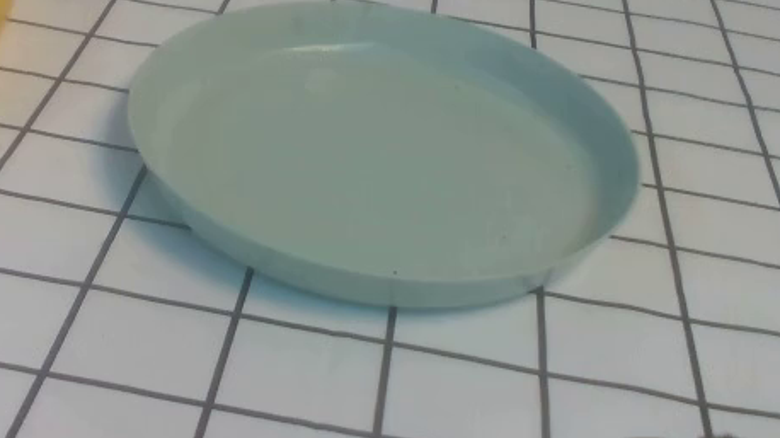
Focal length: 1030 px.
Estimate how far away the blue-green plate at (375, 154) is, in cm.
37.8
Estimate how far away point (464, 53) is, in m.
0.454
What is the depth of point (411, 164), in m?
0.404
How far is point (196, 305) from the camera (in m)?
0.340
